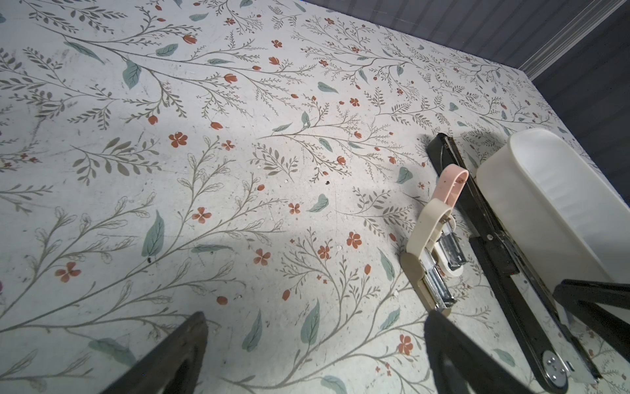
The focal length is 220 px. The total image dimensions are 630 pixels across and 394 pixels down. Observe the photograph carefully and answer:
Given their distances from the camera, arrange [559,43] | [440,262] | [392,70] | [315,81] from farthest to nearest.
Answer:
1. [559,43]
2. [392,70]
3. [315,81]
4. [440,262]

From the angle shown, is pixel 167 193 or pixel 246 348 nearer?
pixel 246 348

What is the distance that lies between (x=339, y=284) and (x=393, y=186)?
0.452 feet

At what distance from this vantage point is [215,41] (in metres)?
0.292

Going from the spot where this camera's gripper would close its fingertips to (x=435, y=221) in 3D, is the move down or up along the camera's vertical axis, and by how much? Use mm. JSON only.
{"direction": "up", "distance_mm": 32}

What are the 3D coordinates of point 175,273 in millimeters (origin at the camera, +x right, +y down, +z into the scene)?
(-107, 54, 168)

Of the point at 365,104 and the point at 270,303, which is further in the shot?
the point at 365,104

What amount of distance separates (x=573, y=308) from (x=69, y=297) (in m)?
0.404

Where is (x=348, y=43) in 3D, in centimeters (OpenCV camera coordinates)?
(6.0, -25.7, 39.7)

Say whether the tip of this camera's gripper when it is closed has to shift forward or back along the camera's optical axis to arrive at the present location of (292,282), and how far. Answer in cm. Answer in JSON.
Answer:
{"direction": "forward", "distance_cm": 9.7}

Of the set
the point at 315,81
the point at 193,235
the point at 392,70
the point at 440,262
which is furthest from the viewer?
the point at 392,70

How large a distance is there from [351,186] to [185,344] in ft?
0.684

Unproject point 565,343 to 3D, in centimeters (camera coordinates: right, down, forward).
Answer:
(27.8, 15.2, 24.5)

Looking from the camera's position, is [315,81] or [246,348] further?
[315,81]

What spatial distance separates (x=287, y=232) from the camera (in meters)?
0.209

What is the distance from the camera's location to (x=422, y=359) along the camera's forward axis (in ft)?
0.645

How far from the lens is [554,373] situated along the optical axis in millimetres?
217

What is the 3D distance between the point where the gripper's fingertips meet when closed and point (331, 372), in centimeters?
10.9

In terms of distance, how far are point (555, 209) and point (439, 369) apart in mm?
275

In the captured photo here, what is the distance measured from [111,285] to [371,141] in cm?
29.3

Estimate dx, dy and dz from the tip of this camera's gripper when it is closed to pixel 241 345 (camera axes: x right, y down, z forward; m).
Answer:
(-0.053, 0.050, 0.067)

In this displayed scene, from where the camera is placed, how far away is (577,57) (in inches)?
22.85

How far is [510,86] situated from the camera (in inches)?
21.55

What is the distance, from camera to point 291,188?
0.759 ft

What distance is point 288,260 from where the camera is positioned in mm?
198

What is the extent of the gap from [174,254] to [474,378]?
0.628ft

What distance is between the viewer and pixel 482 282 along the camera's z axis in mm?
254
